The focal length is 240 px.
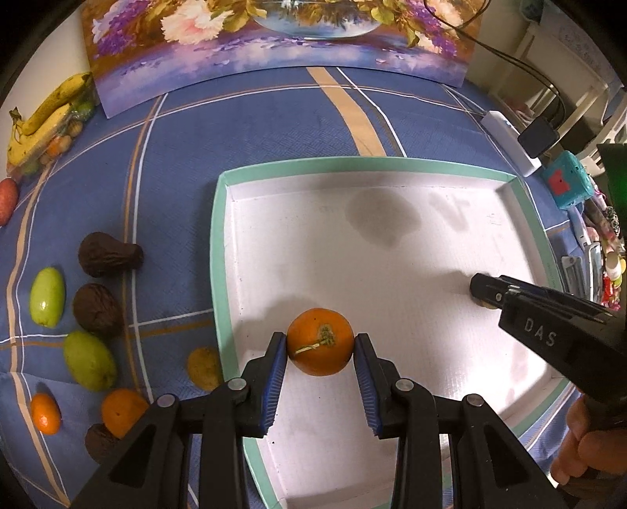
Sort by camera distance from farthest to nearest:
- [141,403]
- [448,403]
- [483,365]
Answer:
[483,365]
[141,403]
[448,403]

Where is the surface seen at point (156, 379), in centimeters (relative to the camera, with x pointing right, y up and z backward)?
(-10.4, -6.7, -11.9)

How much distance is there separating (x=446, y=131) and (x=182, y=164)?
0.928 feet

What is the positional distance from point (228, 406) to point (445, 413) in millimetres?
70

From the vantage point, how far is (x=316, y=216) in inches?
6.36

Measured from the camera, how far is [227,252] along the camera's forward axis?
0.455 ft

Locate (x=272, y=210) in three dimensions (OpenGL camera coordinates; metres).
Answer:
(-0.030, 0.044, -0.159)

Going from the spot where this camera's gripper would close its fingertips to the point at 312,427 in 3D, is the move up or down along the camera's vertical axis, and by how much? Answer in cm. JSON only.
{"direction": "down", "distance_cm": 5.6}

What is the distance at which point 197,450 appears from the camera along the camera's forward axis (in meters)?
0.108

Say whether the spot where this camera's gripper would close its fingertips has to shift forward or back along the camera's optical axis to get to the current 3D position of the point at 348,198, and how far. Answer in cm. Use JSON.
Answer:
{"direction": "forward", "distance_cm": 3.9}

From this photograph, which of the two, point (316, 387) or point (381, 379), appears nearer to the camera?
point (381, 379)

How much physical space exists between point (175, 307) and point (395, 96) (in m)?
0.324

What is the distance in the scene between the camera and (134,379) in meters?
0.116

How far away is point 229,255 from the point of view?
0.142m

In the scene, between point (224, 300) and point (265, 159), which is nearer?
point (224, 300)

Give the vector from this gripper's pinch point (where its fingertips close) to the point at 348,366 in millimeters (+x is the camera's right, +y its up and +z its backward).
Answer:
(19, -20, -5)

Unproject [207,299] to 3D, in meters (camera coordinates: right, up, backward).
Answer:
(-0.068, -0.015, -0.139)

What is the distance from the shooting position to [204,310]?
0.137 m

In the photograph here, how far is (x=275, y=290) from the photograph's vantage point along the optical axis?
0.144 m

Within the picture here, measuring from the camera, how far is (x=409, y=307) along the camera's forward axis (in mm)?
151

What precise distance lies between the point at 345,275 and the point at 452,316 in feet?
0.278

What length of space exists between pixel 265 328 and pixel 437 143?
245mm

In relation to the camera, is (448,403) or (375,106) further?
(375,106)

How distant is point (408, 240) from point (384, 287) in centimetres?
4.2

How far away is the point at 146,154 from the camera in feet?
0.533

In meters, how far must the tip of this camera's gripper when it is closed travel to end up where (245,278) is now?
0.056

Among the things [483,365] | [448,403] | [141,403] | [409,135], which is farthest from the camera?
[409,135]
